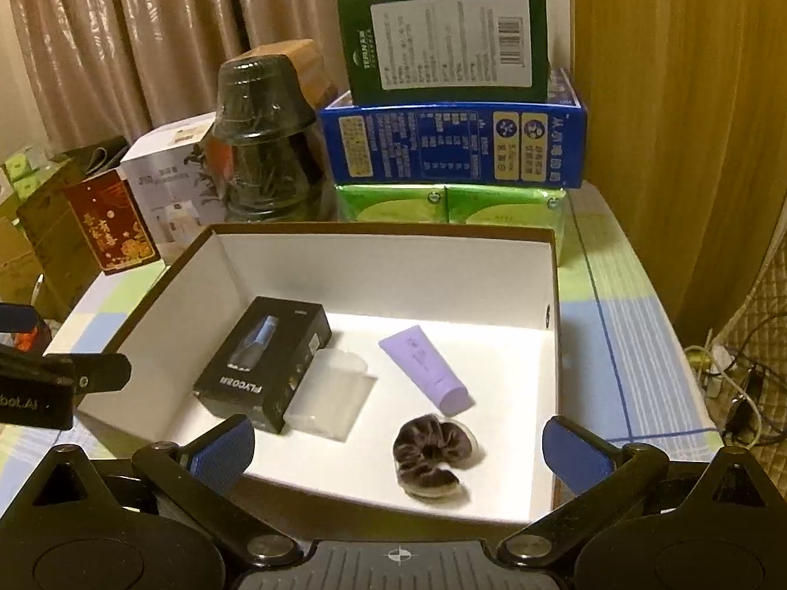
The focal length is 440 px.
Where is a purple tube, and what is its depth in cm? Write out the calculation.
Location: (427, 369)
Endpoints: (413, 383), (444, 359)
Size in the image = sqrt((444 - 413)^2 + (383 - 359)^2) = 39 px
Real size: about 3.3 cm
Distance from the camera = focal length * real size / size in the image = 440 * 3.3 / 39 = 37.2 cm
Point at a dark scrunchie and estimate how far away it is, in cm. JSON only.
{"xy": [433, 454], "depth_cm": 31.3}
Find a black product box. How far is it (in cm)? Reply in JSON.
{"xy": [265, 363], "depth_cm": 37.4}
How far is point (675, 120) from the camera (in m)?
0.551
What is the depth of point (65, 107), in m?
1.360
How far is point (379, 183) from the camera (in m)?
0.487
